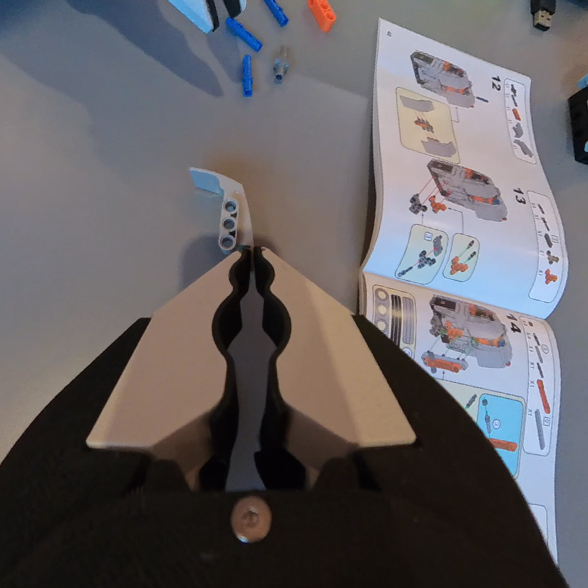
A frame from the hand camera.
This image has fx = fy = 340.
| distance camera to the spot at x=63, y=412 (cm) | 6.6 |
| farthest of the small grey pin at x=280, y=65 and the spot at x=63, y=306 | small grey pin at x=280, y=65 |
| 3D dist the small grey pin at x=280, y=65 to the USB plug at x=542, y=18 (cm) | 23.9 |
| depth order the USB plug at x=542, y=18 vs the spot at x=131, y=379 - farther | USB plug at x=542, y=18 |
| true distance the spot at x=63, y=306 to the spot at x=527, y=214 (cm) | 25.4 |
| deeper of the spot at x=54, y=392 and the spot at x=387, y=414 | spot at x=54, y=392 |
